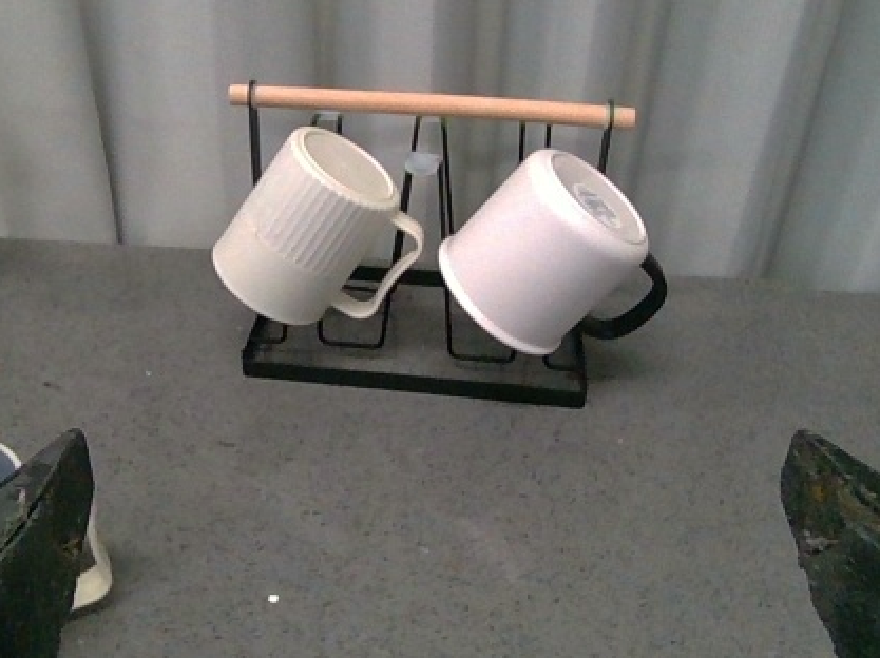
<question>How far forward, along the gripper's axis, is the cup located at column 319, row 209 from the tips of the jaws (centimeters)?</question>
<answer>34.8 cm</answer>
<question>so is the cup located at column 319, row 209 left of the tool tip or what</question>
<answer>yes</answer>
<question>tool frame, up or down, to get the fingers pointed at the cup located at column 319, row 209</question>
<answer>down</answer>
